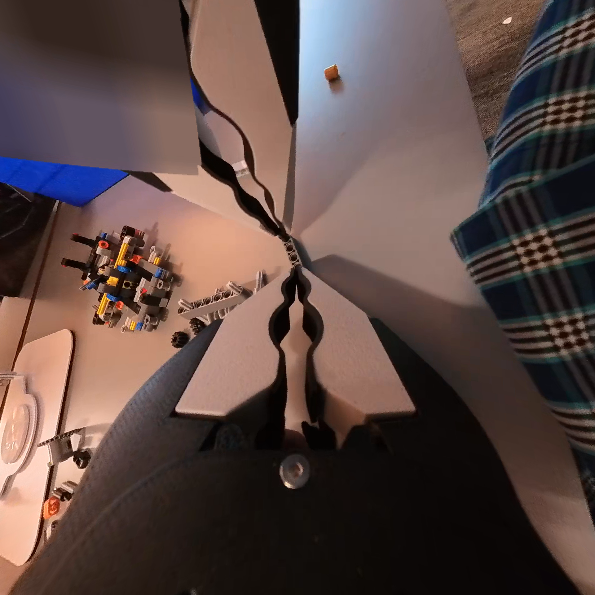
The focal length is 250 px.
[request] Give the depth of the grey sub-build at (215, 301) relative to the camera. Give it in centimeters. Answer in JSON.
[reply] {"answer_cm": 15.5}
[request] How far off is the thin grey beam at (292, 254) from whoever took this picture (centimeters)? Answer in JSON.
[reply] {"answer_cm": 16.0}
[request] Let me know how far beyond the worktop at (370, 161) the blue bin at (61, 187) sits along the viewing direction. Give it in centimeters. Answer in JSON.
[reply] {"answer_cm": 18.2}
